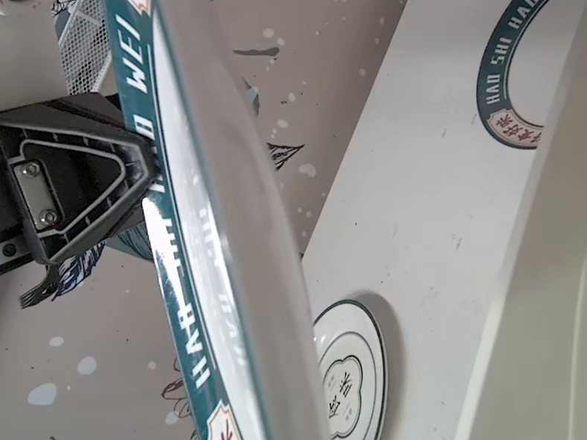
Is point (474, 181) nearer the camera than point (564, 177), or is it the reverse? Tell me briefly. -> point (564, 177)
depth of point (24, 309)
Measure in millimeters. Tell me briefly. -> It's about 672mm away.
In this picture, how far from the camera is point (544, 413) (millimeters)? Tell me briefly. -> It's 259mm away.
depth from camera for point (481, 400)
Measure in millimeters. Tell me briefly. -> 247mm or so.
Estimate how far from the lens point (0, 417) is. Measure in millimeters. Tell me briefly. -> About 689mm.
